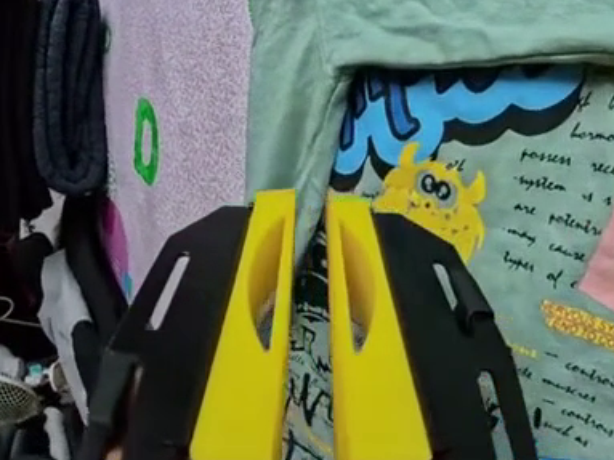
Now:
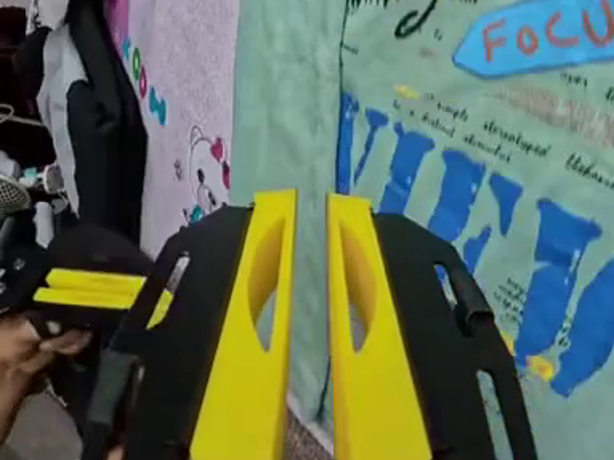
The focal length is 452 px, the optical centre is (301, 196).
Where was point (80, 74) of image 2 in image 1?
[83, 312]
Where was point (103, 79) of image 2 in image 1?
[108, 322]
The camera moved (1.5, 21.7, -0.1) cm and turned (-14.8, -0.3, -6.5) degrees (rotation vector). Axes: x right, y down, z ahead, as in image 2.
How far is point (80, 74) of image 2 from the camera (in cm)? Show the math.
In image 1: (83, 312)
Lens distortion: too large to triangulate
Depth by eye ≈ 88.1 cm
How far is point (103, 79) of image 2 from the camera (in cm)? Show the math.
In image 1: (108, 322)
Lens distortion: too large to triangulate
Depth by eye ≈ 83.2 cm
